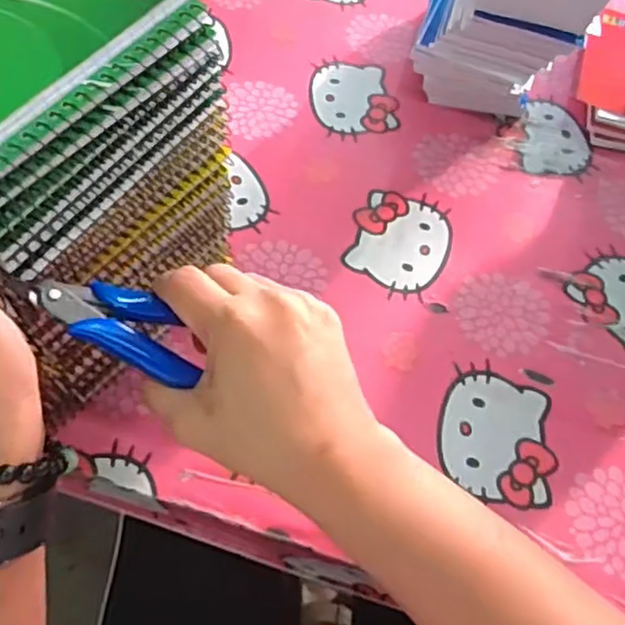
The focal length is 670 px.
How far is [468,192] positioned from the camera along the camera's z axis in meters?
0.519

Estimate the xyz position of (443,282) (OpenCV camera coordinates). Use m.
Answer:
(0.095, -0.024, 0.486)

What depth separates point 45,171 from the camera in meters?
0.258

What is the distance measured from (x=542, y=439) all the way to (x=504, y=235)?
15.0 centimetres

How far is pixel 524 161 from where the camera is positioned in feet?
1.747

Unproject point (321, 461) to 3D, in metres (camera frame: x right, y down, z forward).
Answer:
(0.004, 0.058, 0.286)

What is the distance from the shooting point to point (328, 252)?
49.3 cm

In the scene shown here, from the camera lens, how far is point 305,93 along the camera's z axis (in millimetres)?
553

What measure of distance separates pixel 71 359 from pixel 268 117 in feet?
0.843

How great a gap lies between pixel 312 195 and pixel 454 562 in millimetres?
299

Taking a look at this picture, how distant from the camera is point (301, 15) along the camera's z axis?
592mm

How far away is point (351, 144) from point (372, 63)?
0.309 ft

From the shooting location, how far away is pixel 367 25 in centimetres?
59.0

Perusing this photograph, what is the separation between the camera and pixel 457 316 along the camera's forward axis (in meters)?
0.476

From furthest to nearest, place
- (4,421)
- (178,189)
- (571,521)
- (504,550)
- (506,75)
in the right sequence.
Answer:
(506,75)
(571,521)
(178,189)
(504,550)
(4,421)

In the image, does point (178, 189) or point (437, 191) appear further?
point (437, 191)

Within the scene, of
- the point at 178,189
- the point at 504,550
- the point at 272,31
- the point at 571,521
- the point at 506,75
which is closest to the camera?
the point at 504,550

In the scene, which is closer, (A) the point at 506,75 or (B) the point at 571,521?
(B) the point at 571,521

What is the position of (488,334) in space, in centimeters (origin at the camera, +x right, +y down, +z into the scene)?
(12.4, 1.3, 47.2)

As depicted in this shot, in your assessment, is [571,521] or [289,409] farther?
[571,521]

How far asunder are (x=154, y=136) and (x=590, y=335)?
1.093ft

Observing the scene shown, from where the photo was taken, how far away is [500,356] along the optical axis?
0.466m

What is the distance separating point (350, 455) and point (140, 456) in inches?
7.44
